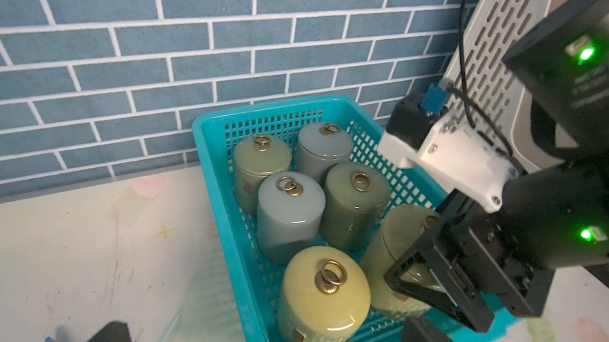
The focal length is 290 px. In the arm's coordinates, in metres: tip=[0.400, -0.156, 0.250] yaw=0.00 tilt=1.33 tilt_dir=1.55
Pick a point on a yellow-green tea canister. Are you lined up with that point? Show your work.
Yellow-green tea canister: at (395, 241)
Spot straight below the gripper: below the image
Gap right in the image: about 0.126 m
Gap up in the image: about 0.111 m
Image right, in the arm's axes = (cos(yaw), sin(yaw)) = (cos(0.00), sin(0.00)) = (1.000, 0.000)
Image up, in the arm's axes = (-sin(yaw), cos(yaw)) = (0.000, 1.000)
Move = gap right * image right + gap up * image up = 0.126 * (1.000, 0.000) + 0.111 * (0.000, 1.000) = (0.126, 0.111) m
Target = tip + move = (0.400, -0.156) + (0.126, 0.111) = (0.526, -0.045) m
Length of the move = sqrt(0.126^2 + 0.111^2) = 0.168 m
Lined up (within 0.02 m)? 0.168 >= 0.02, so no
